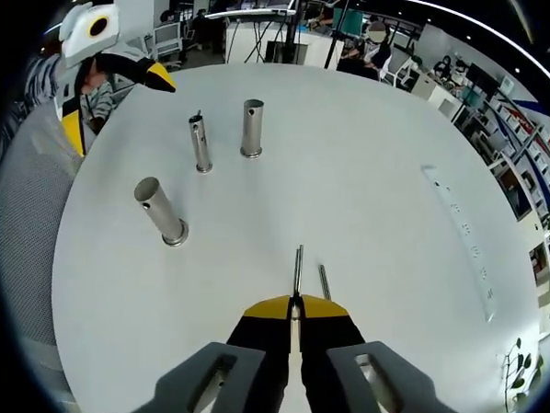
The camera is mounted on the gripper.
### Is the point at column 398, row 341 further away from the camera than the point at column 144, row 73?
no

### what is distance of the point at column 370, row 117 to the camera
about 33.3 cm

### Tell me how far into the scene the point at column 278, row 233 sits, measured from the camera.
about 17.4 cm

### Distance from the point at column 232, row 318 to the point at column 151, row 237?
about 10.4 cm

### For this image, determine the depth of the point at column 232, row 318.
about 12.9 cm

